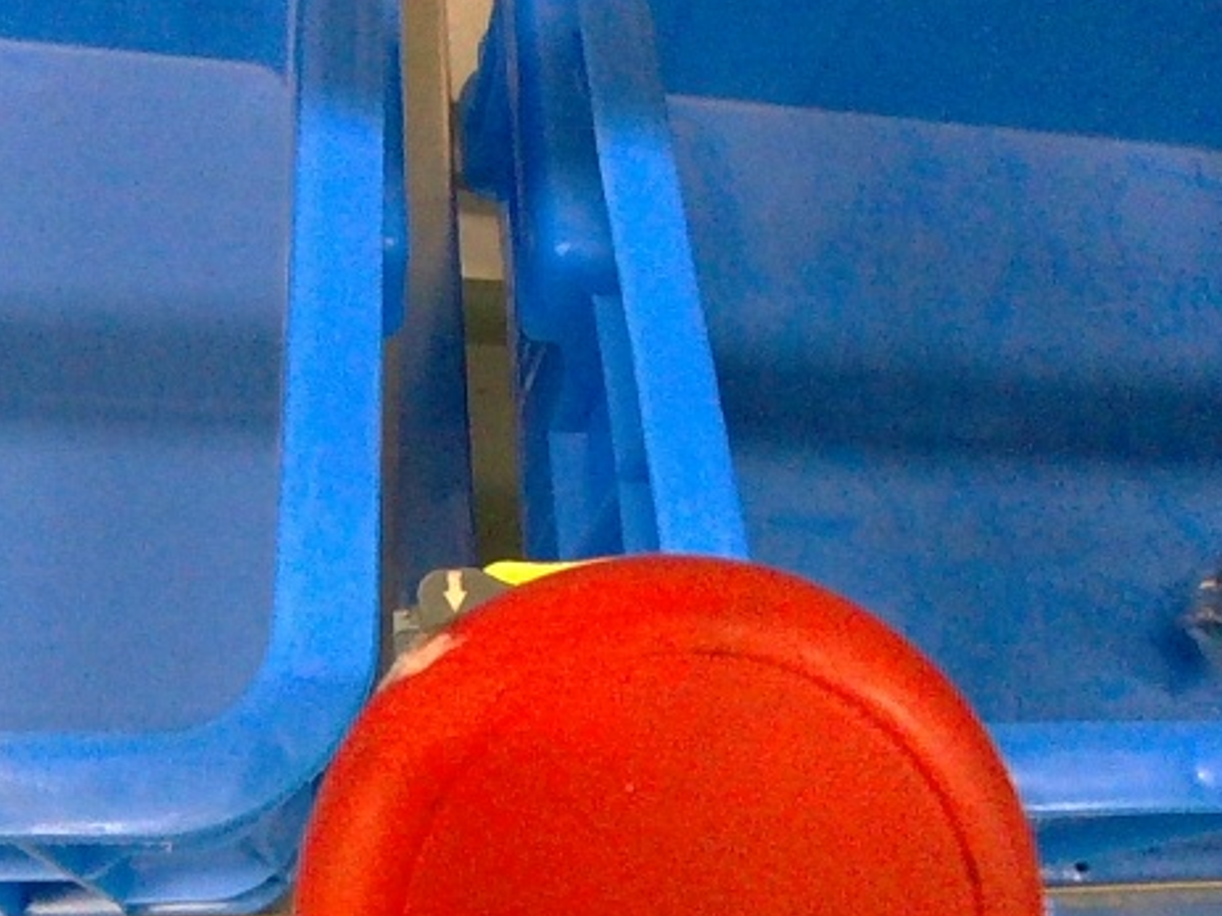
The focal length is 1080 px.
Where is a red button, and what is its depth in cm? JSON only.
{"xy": [669, 883], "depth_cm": 5.5}
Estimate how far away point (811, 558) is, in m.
0.36
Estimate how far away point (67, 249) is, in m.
0.35
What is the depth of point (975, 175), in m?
0.43
